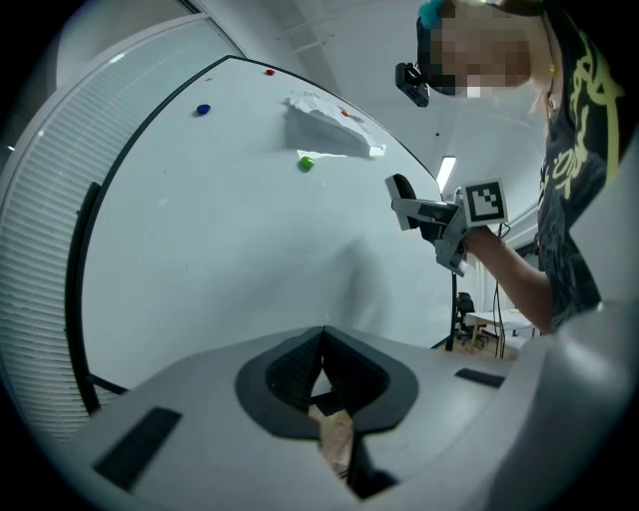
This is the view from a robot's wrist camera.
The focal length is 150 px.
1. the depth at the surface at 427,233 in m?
0.256
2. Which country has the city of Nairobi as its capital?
Nairobi is the capital of Kenya.
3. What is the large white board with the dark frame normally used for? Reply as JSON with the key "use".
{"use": "writing and drawing with dry-erase markers"}
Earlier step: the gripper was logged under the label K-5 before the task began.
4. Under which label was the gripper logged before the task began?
The gripper was logged under the label K-5.
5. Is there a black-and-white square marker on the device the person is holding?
Yes, there is.
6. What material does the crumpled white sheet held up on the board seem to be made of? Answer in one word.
Paper
